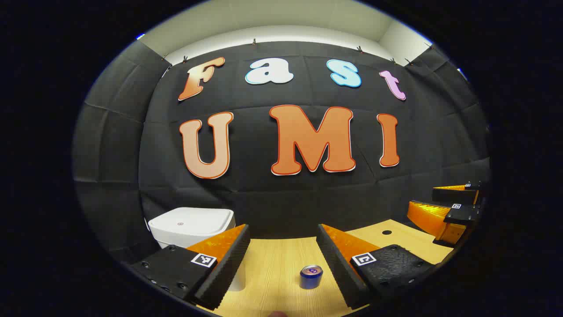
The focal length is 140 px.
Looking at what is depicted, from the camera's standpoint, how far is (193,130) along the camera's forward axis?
0.596 m

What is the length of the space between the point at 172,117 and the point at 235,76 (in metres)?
0.445

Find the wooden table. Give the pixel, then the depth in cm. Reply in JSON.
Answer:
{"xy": [272, 264], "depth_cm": 44.8}

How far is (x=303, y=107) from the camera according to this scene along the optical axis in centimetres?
56.9

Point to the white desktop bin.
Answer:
[189, 224]

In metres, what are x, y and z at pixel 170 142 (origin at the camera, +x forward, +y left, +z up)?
(0.592, 0.607, 0.113)

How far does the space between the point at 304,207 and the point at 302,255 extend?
0.896 ft

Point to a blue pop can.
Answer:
(312, 276)

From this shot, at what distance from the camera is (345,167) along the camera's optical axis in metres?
0.578

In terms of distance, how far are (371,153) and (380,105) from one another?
0.314 m

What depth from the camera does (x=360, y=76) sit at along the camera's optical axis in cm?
56.5

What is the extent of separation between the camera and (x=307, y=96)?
1.880 ft

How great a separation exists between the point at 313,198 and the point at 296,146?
0.908 feet

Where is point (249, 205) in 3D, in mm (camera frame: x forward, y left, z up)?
(608, 148, -235)

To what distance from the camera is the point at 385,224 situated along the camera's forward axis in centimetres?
60.5

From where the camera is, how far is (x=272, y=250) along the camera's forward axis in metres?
0.565

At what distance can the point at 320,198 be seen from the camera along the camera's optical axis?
61.0 centimetres
